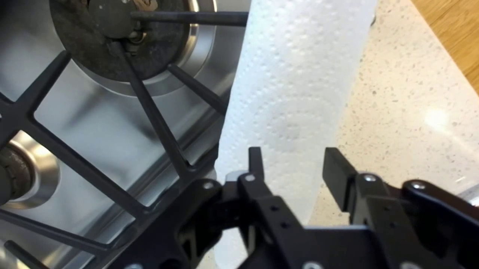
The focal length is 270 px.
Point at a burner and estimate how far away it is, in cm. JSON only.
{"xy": [92, 19], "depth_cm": 22.4}
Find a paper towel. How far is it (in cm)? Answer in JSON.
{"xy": [307, 34], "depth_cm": 15.8}
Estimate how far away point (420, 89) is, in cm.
25.6
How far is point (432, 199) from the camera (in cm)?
10.8
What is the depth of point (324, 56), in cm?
16.3
